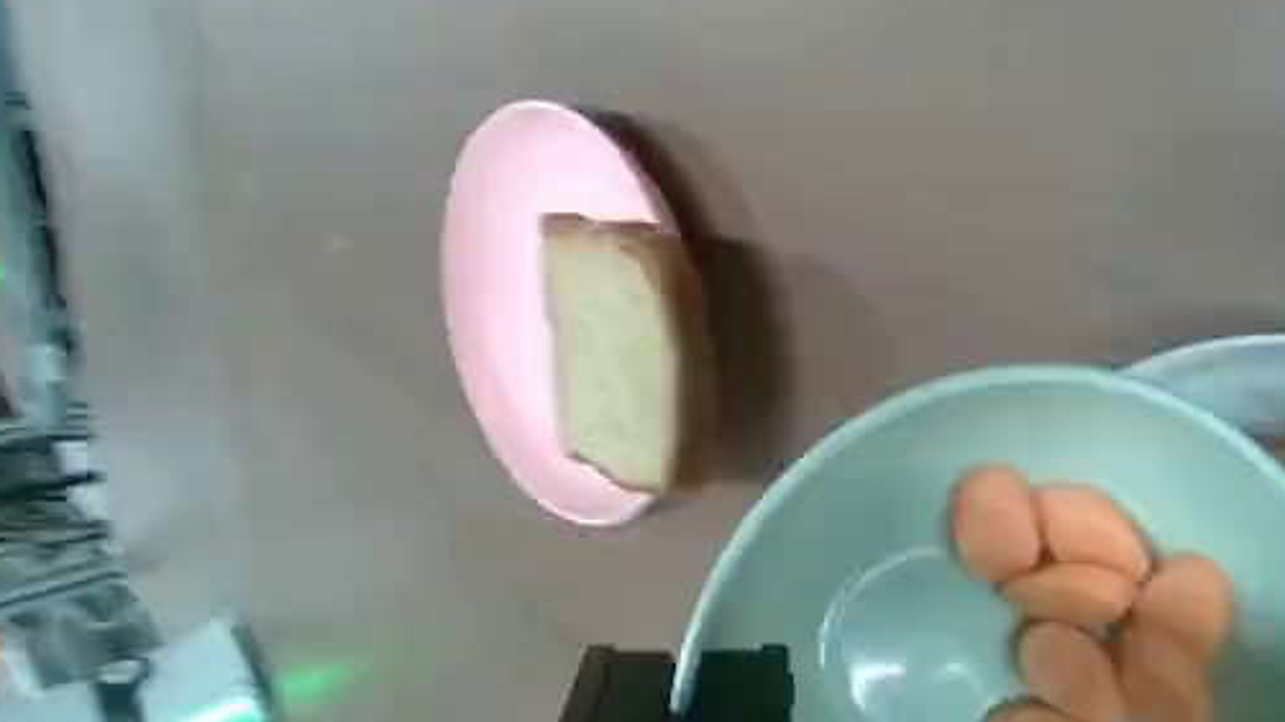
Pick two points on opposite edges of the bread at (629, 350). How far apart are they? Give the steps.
Actual size: about 10.5 cm
Endpoints: (618, 222), (643, 490)
Apparent size = sqrt((643 - 618)^2 + (490 - 222)^2) = 269 px
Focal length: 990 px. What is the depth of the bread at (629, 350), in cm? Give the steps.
Depth = focal length * actual size / apparent size = 990 * 10.5 / 269 = 38.6 cm
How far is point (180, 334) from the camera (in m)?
1.078
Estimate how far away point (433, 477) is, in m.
0.665
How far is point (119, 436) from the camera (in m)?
1.459
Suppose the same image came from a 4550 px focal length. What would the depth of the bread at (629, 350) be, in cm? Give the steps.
Depth = focal length * actual size / apparent size = 4550 * 10.5 / 269 = 177.6 cm
